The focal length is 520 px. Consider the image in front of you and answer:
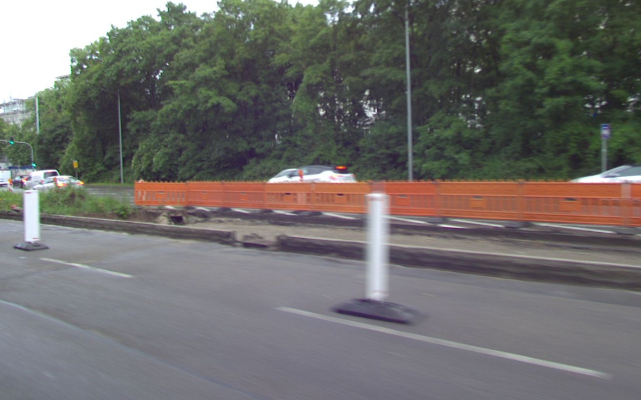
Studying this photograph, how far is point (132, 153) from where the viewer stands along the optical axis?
57.6 m

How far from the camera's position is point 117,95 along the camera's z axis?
177 ft

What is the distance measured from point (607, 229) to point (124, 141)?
54974 millimetres

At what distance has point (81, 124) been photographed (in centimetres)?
6569

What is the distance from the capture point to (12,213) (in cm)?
2044

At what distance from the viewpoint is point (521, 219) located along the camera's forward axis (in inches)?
506

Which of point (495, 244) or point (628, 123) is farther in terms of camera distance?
point (628, 123)

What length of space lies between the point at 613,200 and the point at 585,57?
16.4m

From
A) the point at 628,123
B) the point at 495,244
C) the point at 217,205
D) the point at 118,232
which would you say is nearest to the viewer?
the point at 495,244

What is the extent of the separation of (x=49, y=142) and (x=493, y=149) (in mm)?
59784

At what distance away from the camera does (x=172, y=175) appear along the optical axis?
4690 cm

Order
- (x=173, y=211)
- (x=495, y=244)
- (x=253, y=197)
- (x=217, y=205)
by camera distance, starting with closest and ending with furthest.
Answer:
(x=495, y=244), (x=253, y=197), (x=217, y=205), (x=173, y=211)

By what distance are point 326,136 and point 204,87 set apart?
10925mm

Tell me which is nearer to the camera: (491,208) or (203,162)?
(491,208)

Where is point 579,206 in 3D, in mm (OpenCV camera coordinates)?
(5770, 139, 12009)

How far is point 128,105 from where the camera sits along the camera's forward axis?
182 ft

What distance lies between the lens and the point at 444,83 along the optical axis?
29535mm

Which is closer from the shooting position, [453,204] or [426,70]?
[453,204]

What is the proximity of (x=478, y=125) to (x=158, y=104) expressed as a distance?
37870mm

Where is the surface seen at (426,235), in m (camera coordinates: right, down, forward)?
(2.62, 0.85, 13.14)

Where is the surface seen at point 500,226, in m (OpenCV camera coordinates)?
(4.51, 0.63, 13.42)

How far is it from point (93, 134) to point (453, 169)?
1673 inches

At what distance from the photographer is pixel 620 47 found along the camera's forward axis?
22.1 meters
